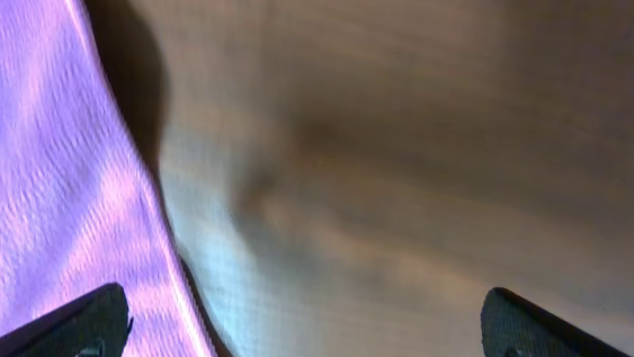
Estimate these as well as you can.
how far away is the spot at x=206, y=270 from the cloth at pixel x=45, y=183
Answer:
About 2.8 inches
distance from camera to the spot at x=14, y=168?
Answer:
About 5.3 inches
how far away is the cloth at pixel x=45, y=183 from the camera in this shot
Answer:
About 5.3 inches
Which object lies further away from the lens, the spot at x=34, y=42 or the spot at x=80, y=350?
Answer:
The spot at x=34, y=42
